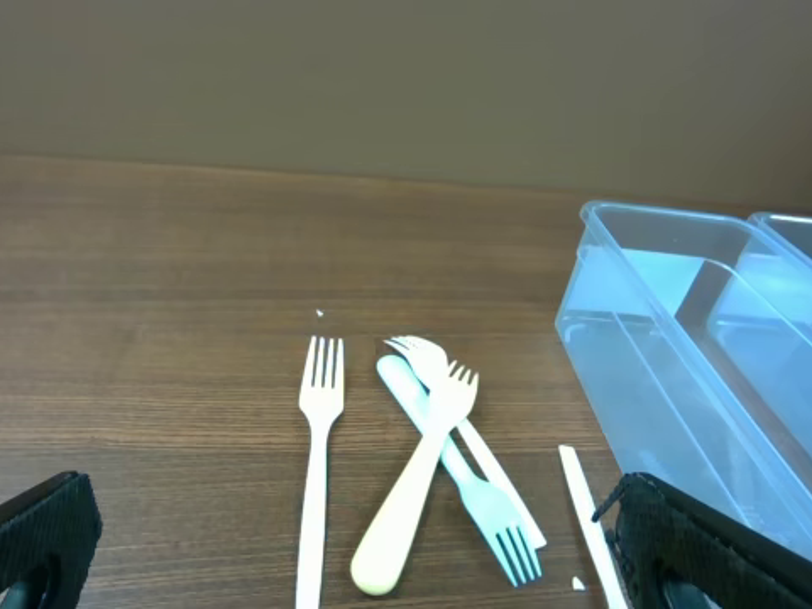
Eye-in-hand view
gripper lateral delta to the white fork @ [322, 374] ... Left: 24 mm.
forward gap from the jaw tips along the tool axis to the white fork @ [322, 374] ... 227 mm.
